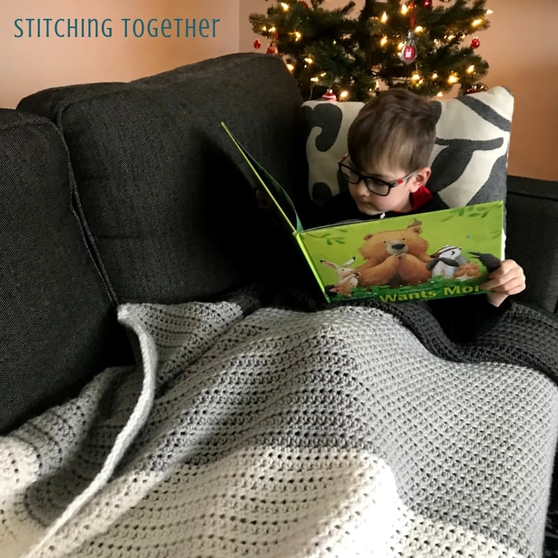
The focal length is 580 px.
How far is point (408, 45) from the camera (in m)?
1.76
